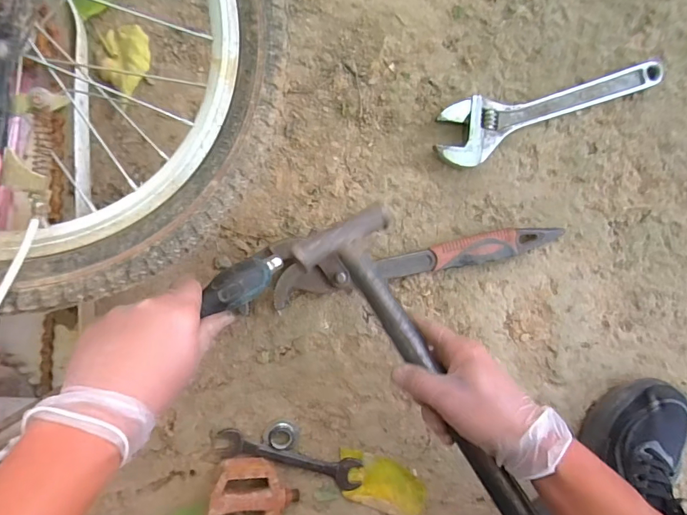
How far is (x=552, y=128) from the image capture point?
487 millimetres

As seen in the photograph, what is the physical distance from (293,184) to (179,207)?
0.172 metres

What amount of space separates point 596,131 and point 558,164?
0.203 ft

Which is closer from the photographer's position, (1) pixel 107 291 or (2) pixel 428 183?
(1) pixel 107 291

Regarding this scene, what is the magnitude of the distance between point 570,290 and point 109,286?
472 millimetres

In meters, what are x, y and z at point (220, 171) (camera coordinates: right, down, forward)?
(-0.089, -0.063, 0.316)

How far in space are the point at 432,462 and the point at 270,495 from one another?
180 millimetres

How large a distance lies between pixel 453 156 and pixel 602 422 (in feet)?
1.131

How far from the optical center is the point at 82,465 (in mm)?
247

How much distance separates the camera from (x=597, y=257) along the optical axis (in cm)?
49.7

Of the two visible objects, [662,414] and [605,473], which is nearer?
[605,473]

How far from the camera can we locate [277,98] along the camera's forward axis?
322mm

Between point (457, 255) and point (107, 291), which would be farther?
point (457, 255)

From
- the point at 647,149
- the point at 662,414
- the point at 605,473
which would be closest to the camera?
the point at 605,473

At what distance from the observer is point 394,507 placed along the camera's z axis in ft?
1.586

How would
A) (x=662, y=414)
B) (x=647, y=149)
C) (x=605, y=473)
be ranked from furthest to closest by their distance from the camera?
(x=647, y=149)
(x=662, y=414)
(x=605, y=473)

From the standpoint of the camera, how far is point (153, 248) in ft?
1.015

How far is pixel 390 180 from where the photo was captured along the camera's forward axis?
472 mm

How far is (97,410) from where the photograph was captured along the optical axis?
0.267 metres

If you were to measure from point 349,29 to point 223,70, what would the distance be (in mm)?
218

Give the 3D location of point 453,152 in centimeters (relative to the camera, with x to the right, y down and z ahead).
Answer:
(11.8, -11.2, 45.5)

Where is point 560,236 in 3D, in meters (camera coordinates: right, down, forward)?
(0.253, -0.024, 0.490)

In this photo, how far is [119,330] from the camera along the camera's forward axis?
301 millimetres
